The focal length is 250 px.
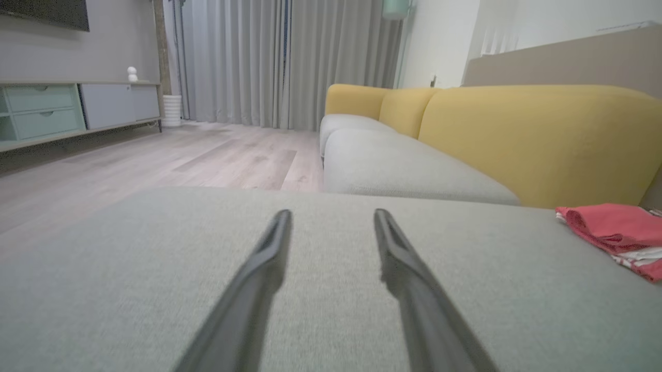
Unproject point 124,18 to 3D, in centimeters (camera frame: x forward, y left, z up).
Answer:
(239.4, 206.5, 178.4)

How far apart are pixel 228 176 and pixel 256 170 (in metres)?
0.225

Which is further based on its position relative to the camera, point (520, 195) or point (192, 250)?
point (520, 195)

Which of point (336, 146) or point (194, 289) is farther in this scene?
point (336, 146)

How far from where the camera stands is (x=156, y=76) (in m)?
2.922

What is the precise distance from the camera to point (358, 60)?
3.456m

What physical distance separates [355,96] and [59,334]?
2888mm

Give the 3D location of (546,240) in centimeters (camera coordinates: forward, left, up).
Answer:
(38.0, -33.4, -6.8)

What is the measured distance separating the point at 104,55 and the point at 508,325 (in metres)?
3.329

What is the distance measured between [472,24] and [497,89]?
1030 millimetres

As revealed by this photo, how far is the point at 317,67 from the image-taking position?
11.423 feet

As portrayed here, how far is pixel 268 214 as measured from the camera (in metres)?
0.385

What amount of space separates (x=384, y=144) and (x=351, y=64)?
2.851m

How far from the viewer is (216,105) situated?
11.880ft

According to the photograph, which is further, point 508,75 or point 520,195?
point 508,75

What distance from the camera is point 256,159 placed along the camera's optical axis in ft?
6.705

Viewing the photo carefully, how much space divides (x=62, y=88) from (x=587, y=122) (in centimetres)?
262.8

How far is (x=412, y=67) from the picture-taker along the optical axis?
9.277 ft

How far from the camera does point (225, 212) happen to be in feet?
1.262

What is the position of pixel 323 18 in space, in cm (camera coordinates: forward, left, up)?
(325.3, 10.0, 234.0)

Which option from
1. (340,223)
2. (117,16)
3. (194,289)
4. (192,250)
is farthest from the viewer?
(117,16)

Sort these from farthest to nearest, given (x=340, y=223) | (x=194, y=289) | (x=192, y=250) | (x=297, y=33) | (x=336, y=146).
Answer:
(x=297, y=33), (x=336, y=146), (x=340, y=223), (x=192, y=250), (x=194, y=289)

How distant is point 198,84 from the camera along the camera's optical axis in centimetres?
350.7
